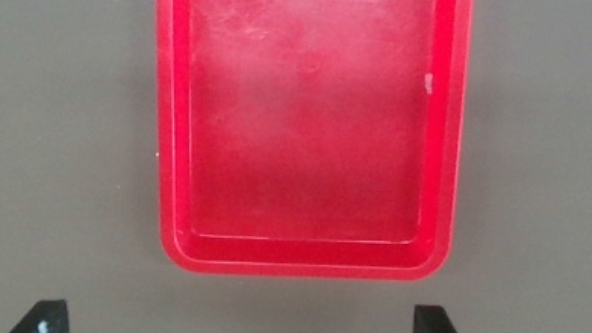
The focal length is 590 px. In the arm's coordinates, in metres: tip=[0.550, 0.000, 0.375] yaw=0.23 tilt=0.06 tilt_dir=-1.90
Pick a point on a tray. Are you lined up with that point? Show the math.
Tray: at (312, 87)
Where the gripper would land: (283, 98)
Gap right in the image ≈ 0.027 m
Gap up in the image ≈ 0.010 m
Image right, in the arm's axes = (cos(yaw), sin(yaw)) = (cos(0.23), sin(0.23)) = (0.974, 0.228)
Image up, in the arm's axes = (-sin(yaw), cos(yaw)) = (-0.228, 0.974)
Move = gap right × image right + gap up × image up = 0.027 × (0.974, 0.228) + 0.010 × (-0.228, 0.974) = (0.024, 0.016) m
Target = tip + move = (0.550, 0.000) + (0.024, 0.016) = (0.574, 0.016) m
Length of the move = √(0.024² + 0.016²) = 0.029 m
Lined up (within 0.02 m)? 0.029 ≥ 0.02, so no
